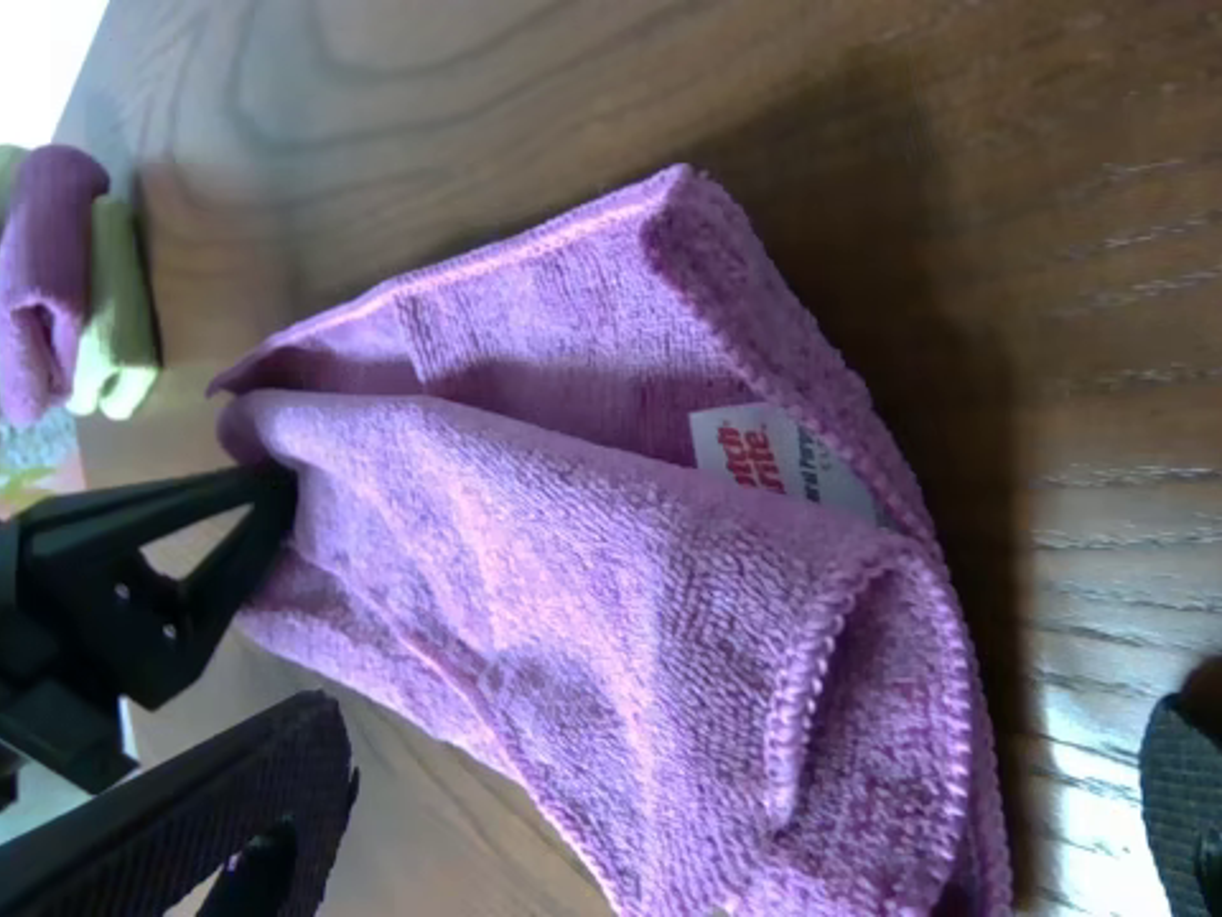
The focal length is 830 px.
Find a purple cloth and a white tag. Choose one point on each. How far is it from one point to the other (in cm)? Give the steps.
Purple cloth: at (44, 268), depth ≈ 42.1 cm
White tag: at (757, 447), depth ≈ 13.1 cm
Difference in the image plane ≈ 37.2 cm
Depth difference = 42.1 - 13.1 = 29.0 cm
Straight-line distance = √(difference in the image plane² + depth difference²) = √(37.2² + 29.0²) = 47.2 cm
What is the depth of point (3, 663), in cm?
22.9
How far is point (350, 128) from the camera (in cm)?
23.6
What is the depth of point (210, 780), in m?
0.073
